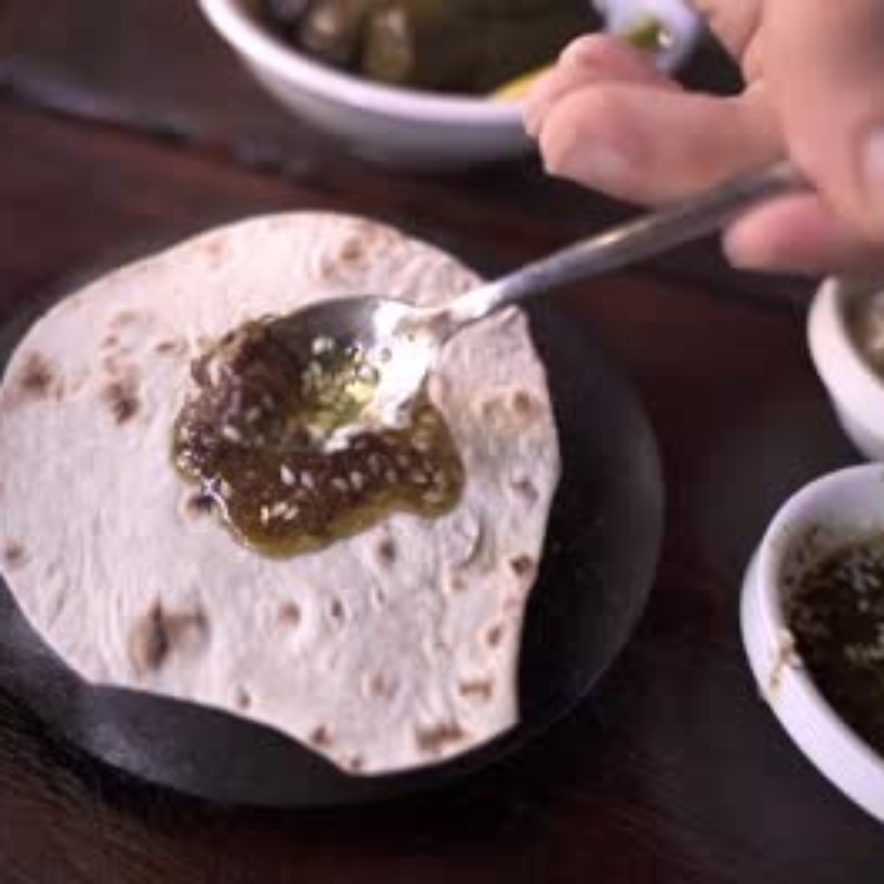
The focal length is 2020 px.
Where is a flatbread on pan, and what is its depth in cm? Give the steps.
Position in the image: (229, 604)
Endpoints: (15, 363), (517, 651)
Size in pixels = sqrt((517 - 15)^2 + (651 - 363)^2) = 579 px
Physical size: about 16.5 cm
Depth = focal length * physical size / size in pixels = 2020 * 16.5 / 579 = 57.6 cm
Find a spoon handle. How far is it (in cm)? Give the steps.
Position in the image: (631, 242)
Endpoints: (450, 316), (798, 175)
Size in pixels = sqrt((798 - 450)^2 + (316 - 175)^2) = 375 px
Physical size: about 9.7 cm
Depth = focal length * physical size / size in pixels = 2020 * 9.7 / 375 = 52.3 cm
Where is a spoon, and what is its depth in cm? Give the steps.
Position in the image: (433, 329)
Endpoints: (306, 356), (795, 175)
Size in pixels = sqrt((795 - 306)^2 + (356 - 175)^2) = 521 px
Physical size: about 15.7 cm
Depth = focal length * physical size / size in pixels = 2020 * 15.7 / 521 = 60.9 cm
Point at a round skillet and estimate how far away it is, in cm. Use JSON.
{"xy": [259, 755], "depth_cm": 53.6}
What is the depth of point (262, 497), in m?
0.58
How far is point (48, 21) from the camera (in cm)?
77.6
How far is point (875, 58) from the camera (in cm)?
42.6
